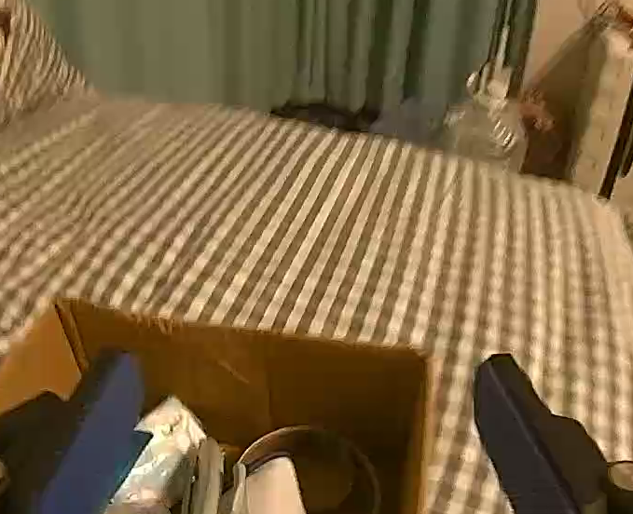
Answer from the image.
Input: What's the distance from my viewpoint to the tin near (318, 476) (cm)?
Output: 33.6 cm
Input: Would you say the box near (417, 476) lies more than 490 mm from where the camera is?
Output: No
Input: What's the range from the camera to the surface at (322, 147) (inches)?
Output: 25.5 in
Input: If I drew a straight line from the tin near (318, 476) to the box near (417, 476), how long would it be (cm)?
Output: 10.8 cm
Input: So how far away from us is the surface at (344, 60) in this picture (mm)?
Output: 2302 mm
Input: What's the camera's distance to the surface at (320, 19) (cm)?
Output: 220.0 cm
